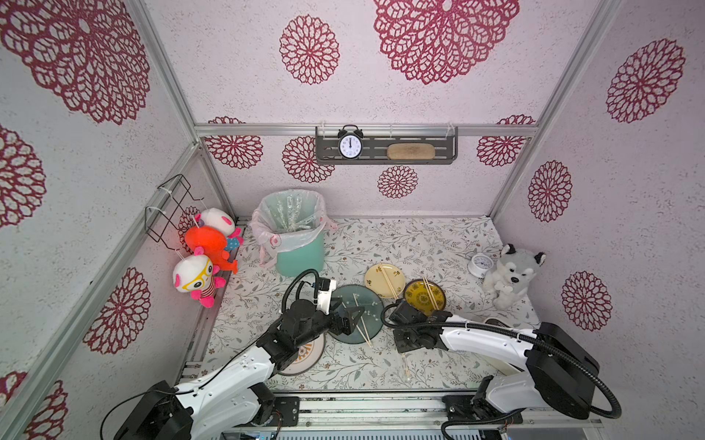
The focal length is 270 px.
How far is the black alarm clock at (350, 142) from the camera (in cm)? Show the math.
Real size ≈ 11.9 cm
Endpoints: (350, 124), (350, 159)
Size in the image = 159 - 124 = 35 px
Depth = focal length · real size / size in the image = 270 · 11.9 / 35 = 91.8 cm
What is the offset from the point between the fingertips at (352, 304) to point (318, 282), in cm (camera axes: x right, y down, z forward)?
-8.6, -7.7, -9.2
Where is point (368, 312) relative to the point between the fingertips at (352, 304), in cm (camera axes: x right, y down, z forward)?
5.5, 6.0, 15.5
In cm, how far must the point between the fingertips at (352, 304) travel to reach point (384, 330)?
19.1
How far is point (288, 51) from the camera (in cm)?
78.4
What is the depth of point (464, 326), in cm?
55.8
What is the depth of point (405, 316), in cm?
68.0
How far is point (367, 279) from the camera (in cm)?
102.0
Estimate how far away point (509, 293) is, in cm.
91.1
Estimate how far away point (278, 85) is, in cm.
84.9
